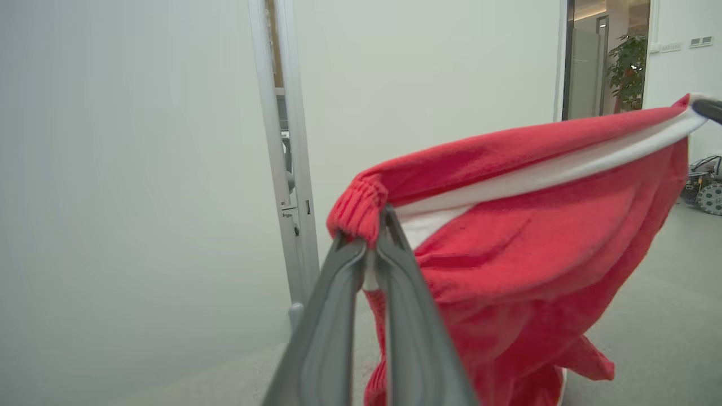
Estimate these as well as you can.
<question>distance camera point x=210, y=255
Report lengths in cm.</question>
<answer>59.0 cm</answer>
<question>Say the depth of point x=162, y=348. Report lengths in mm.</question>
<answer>580 mm</answer>
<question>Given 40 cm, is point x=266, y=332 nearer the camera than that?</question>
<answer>no</answer>
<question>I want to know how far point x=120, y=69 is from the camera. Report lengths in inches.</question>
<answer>18.8 in</answer>
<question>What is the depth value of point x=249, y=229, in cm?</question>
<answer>61.4 cm</answer>
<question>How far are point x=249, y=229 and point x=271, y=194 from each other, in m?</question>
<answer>0.091 m</answer>
